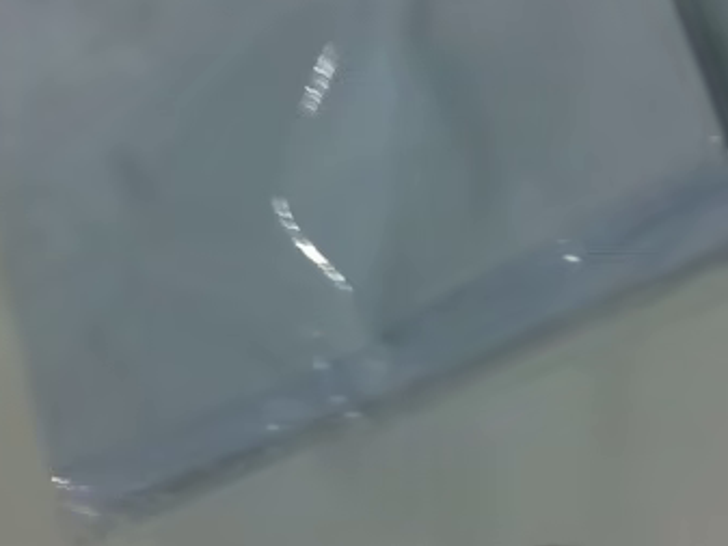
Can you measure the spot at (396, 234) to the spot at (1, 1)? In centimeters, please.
15.0
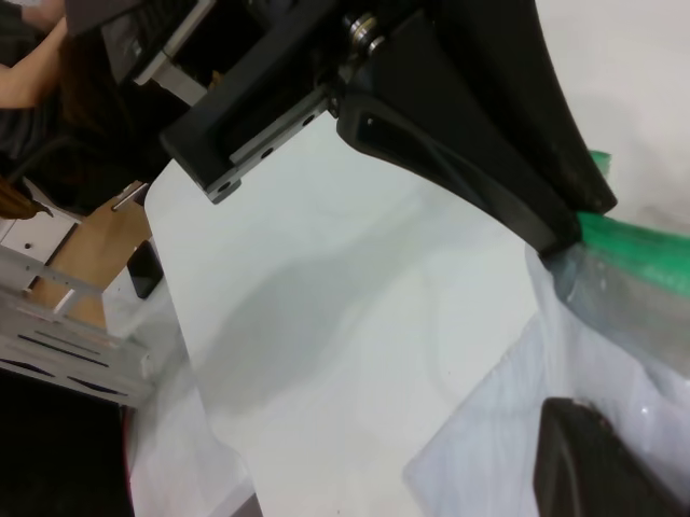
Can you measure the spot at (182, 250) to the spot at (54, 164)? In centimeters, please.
154.0
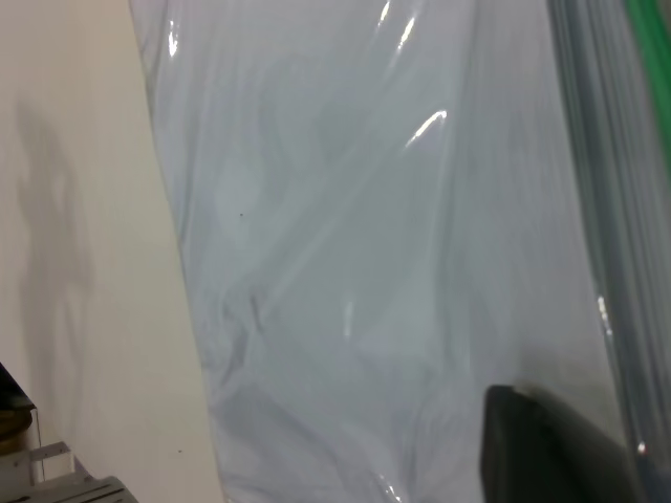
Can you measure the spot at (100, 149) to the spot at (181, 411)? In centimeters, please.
14.9
